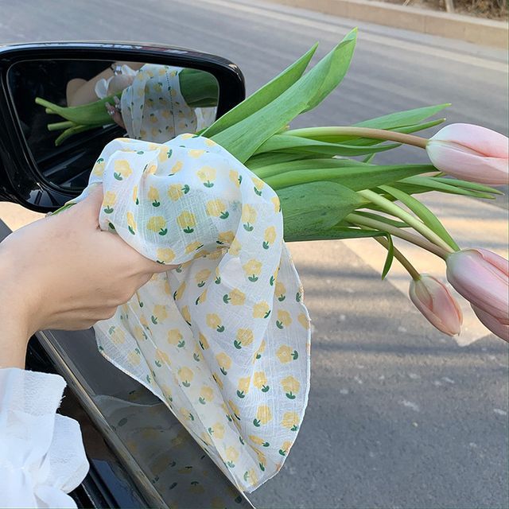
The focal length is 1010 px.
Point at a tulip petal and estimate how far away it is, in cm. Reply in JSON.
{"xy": [468, 164], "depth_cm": 62.8}
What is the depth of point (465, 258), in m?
0.639
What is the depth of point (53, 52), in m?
0.995
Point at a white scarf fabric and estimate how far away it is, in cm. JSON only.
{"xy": [208, 299], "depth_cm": 67.3}
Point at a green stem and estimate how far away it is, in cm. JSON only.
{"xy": [361, 134], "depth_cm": 71.3}
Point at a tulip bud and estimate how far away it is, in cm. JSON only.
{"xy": [470, 153], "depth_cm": 63.1}
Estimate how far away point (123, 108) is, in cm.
106.3
